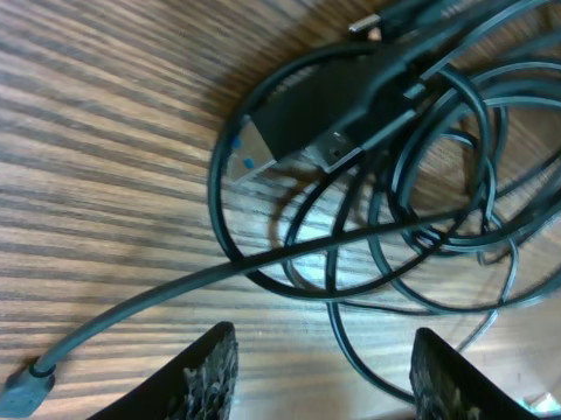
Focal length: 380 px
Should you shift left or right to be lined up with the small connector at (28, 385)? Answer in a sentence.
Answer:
Compared with the jaws, the small connector at (28, 385) is off to the left.
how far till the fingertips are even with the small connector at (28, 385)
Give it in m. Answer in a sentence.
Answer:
Measured along the approach axis, the fingertips are short of the small connector at (28, 385) by 0.009 m.
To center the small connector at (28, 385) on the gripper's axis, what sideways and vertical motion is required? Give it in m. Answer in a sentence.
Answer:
The in-plane displacement from the gripper axis to the small connector at (28, 385) amounts to 0.092 m left and 0.027 m down.
